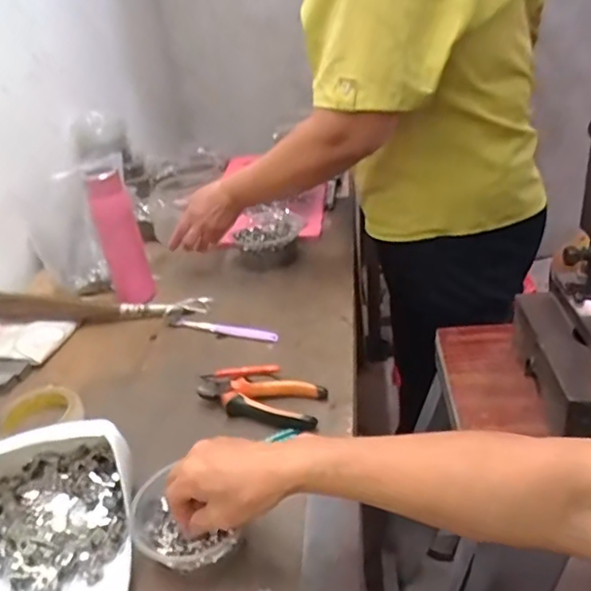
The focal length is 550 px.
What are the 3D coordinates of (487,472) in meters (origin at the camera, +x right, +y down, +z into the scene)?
(0.131, 0.121, 0.375)

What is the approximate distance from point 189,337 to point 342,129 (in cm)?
35.6

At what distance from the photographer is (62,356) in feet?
2.588

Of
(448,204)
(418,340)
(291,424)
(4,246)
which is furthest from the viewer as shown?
(418,340)

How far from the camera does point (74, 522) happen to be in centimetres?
48.8

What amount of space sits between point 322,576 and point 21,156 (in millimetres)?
1010

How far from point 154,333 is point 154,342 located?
3.3cm

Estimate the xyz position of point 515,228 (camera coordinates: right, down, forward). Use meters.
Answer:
(0.339, -0.102, 0.846)

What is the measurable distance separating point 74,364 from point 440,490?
56.9cm

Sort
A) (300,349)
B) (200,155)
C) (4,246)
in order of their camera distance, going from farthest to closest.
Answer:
1. (200,155)
2. (4,246)
3. (300,349)

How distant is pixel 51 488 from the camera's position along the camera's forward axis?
1.665 ft

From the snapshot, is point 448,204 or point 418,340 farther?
point 418,340

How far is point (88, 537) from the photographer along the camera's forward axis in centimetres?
48.4

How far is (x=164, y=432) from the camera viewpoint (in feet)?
2.171

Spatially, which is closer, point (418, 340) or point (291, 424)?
point (291, 424)

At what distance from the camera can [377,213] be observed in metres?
0.893

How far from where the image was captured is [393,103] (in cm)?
69.7

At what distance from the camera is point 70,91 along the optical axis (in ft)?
4.172

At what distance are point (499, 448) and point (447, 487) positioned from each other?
0.148ft

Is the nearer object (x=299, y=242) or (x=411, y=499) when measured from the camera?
(x=411, y=499)

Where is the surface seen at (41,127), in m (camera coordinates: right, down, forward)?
(-0.540, -0.357, 1.171)

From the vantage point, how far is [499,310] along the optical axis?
90.7 centimetres

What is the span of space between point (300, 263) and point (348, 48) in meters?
0.381
